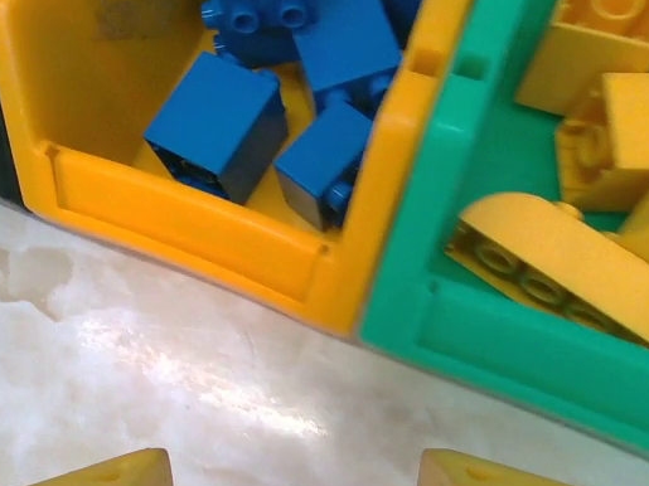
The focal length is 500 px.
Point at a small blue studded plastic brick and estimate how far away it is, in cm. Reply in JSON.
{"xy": [349, 52], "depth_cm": 16.5}
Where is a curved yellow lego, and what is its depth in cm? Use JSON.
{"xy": [528, 244], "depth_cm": 13.9}
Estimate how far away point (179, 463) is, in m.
0.172
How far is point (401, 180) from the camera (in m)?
0.113
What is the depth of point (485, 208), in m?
0.143
